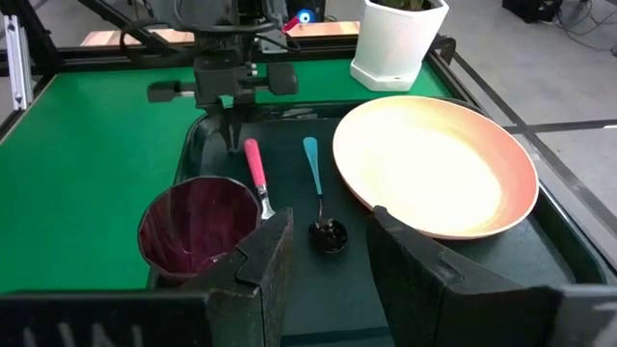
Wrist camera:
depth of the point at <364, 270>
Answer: about 12.7 inches
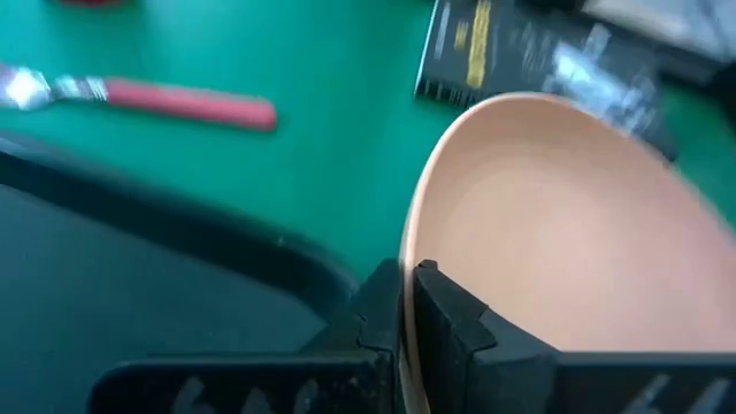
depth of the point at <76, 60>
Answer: about 9.6 inches
